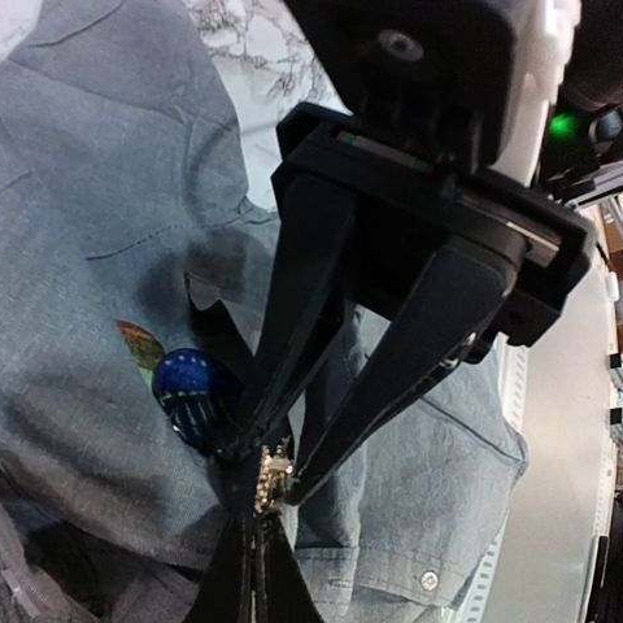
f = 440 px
Should the gripper go up or down in the frame to approach the garment seen at (75, 207)? up
what's the camera-frame offset from the garment seen at (75, 207) to the blue badge seen at (196, 388) (left/right, up/down, forward/back)? (in inches) right: 2.5 in, down: 2.9 in, back: 1.8 in
